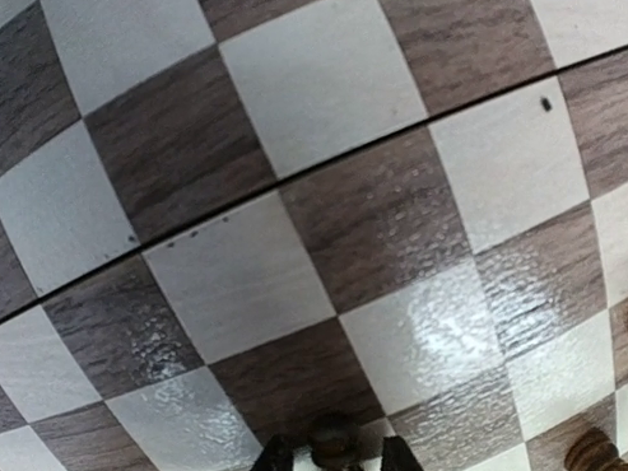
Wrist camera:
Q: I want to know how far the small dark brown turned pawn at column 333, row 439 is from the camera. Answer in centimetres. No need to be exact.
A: About 9 cm
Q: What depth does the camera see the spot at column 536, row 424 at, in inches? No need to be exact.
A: About 4 in
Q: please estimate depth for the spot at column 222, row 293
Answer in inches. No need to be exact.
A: About 3 in
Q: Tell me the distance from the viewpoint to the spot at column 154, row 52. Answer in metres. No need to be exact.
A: About 0.07 m
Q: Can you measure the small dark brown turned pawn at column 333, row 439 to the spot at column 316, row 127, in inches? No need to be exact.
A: About 3 in
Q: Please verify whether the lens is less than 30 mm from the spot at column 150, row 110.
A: No
